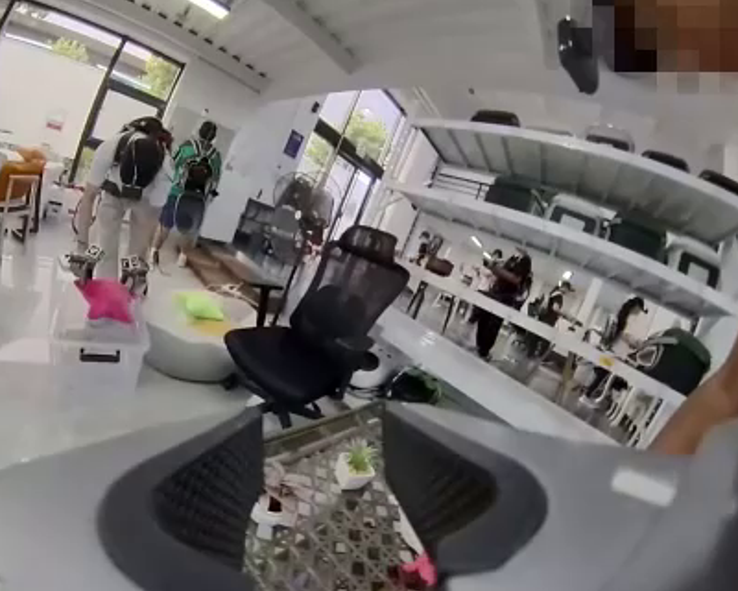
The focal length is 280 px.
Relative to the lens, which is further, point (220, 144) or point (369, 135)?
point (369, 135)

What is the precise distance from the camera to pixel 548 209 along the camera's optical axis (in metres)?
1.297

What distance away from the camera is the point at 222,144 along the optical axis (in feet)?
10.344

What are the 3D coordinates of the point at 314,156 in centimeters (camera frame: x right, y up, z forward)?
(-102.1, 275.5, 497.9)

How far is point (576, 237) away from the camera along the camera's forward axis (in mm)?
1053

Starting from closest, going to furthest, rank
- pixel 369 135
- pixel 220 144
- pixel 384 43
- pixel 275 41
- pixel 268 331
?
1. pixel 268 331
2. pixel 384 43
3. pixel 275 41
4. pixel 220 144
5. pixel 369 135

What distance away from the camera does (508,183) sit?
1.374 meters

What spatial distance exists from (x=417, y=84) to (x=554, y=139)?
5.289 ft

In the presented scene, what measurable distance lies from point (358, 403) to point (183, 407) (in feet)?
3.172

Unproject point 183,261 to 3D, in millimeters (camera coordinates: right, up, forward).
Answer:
(-2172, 380, 2797)

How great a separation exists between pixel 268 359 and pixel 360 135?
6.009 m

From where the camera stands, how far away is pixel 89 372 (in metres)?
0.804

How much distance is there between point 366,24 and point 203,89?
8.345 ft

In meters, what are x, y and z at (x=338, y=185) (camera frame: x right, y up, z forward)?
(-0.639, 2.452, 5.855)

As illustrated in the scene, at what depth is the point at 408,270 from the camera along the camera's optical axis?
1.473 metres

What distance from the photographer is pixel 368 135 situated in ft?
19.188

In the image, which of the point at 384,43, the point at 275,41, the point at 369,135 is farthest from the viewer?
the point at 369,135

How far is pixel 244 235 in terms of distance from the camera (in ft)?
12.945

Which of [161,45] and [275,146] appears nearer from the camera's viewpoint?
[161,45]

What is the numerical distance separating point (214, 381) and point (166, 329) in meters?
0.402

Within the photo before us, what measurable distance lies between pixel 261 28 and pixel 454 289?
10.978 feet

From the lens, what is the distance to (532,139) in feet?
3.812
